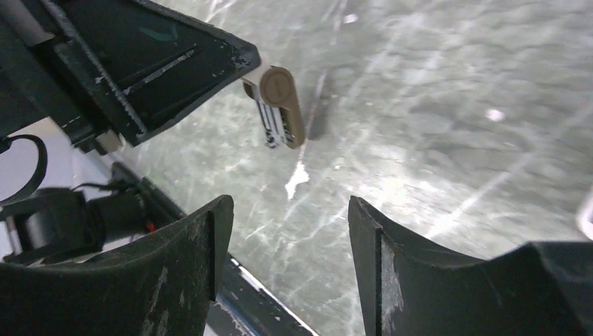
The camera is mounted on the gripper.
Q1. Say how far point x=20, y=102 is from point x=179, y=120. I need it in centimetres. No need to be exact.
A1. 6 centimetres

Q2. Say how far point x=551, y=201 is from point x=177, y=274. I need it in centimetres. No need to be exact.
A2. 18 centimetres

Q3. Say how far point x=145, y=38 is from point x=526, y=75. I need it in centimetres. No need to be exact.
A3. 19 centimetres

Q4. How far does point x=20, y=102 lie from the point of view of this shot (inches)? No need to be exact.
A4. 5 inches

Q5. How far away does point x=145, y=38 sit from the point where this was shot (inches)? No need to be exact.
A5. 5 inches

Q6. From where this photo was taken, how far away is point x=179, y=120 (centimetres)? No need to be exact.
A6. 15 centimetres

